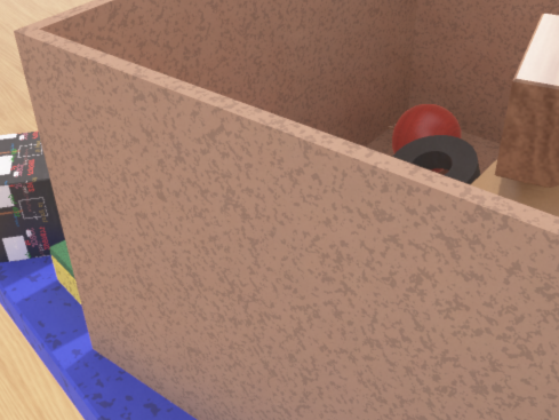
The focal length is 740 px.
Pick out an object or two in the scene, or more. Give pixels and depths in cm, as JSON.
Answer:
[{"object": "block", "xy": [558, 102], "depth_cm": 38.2}, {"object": "box", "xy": [15, 198], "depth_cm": 53.2}]

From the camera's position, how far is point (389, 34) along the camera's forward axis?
640mm

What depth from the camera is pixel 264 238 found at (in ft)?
1.024

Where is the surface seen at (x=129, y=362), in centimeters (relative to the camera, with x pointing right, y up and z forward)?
(-9.3, -9.4, 46.1)

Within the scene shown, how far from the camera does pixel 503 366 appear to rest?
26.0 cm

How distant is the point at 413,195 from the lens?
24.8cm

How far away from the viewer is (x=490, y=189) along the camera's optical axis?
1.444 ft

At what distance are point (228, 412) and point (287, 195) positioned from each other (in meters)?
0.172

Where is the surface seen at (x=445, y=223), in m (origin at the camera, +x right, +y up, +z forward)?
(0.055, -0.005, 0.245)

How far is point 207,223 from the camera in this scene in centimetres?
33.4

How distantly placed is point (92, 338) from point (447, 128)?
32.2 cm

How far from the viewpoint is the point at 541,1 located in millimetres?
589

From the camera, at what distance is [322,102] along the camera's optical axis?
1.944 ft
